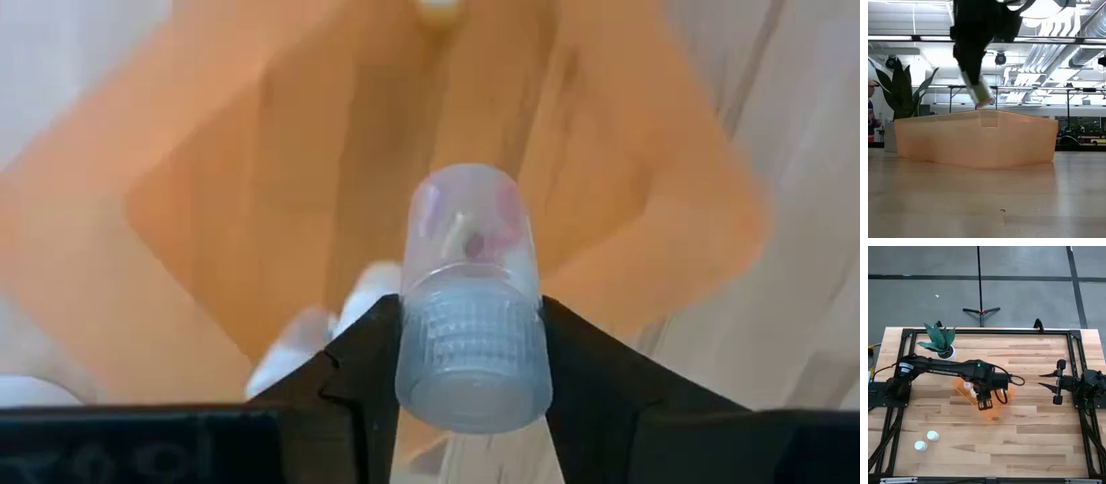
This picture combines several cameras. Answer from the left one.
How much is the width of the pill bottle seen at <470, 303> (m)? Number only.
0.032
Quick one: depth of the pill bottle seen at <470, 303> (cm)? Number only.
9.4
